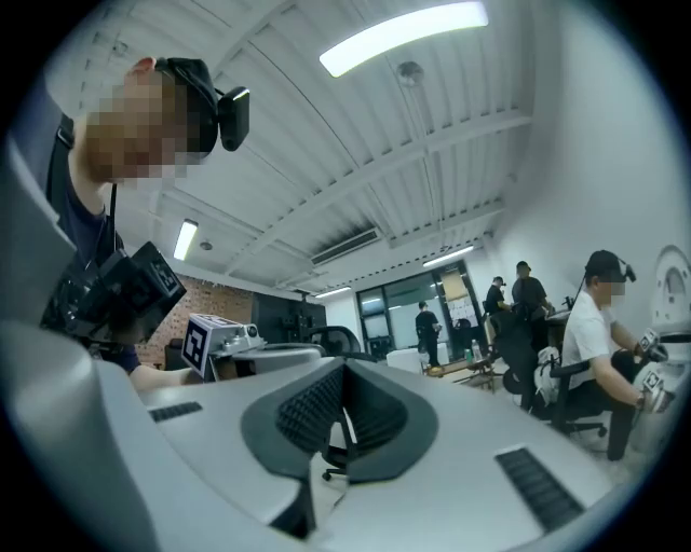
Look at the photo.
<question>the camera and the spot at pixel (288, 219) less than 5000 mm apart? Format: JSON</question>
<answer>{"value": true}</answer>
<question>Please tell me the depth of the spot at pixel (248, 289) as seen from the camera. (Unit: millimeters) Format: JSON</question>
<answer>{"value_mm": 3788}</answer>
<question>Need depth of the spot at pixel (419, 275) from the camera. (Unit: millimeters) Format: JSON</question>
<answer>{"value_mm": 4549}</answer>
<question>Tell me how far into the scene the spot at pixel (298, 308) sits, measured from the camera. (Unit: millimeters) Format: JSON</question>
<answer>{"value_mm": 2061}</answer>
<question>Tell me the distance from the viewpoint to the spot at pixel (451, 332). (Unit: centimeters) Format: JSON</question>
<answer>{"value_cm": 372.2}</answer>
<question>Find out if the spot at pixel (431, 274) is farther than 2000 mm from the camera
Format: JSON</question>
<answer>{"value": true}</answer>
